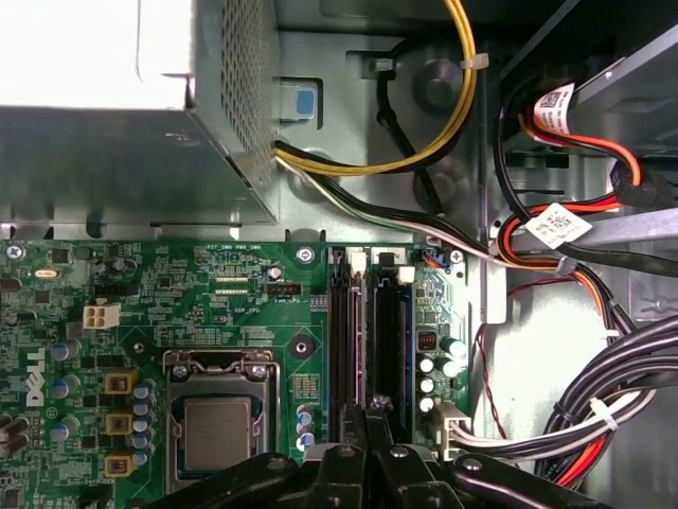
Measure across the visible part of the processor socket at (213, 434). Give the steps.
Actual span ≈ 3.0 cm
Edge pixels: (183, 434), (251, 434)
Span in pixels = 251 - 183 = 68 px
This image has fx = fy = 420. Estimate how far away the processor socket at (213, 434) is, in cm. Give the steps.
Distance = focal length * actual span / span in pixels = 420 * 3.0 / 68 = 18.5 cm
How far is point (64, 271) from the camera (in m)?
0.192
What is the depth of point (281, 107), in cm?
21.0
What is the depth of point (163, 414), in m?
0.191
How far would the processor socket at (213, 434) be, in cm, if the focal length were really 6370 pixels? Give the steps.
Distance = focal length * actual span / span in pixels = 6370 * 3.0 / 68 = 281.0 cm
